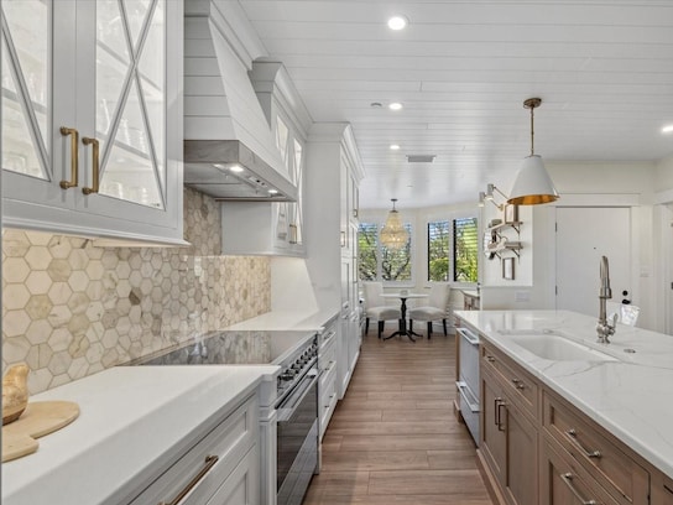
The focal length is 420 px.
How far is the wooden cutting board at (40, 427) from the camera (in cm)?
105.0
